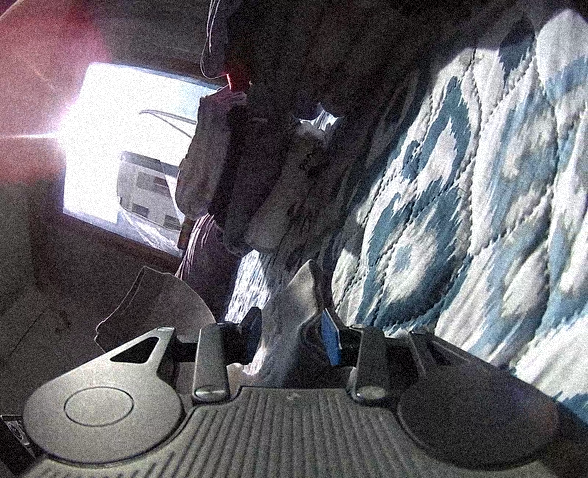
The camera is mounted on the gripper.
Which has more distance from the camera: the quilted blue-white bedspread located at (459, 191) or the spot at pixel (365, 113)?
the spot at pixel (365, 113)
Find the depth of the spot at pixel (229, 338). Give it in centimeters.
9.6 centimetres
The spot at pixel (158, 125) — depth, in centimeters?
156.3 centimetres
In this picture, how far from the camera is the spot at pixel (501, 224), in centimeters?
7.8 centimetres
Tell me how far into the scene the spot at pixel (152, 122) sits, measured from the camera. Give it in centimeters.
155.7 centimetres
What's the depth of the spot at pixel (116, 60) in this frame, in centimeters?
130.8 centimetres
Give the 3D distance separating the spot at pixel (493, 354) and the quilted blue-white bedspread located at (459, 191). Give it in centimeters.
7.2 centimetres
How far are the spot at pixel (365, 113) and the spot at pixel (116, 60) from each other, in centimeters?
206.9 centimetres
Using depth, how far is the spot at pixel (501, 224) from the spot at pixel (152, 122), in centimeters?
198.1 centimetres
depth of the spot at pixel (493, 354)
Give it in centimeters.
6.6 centimetres
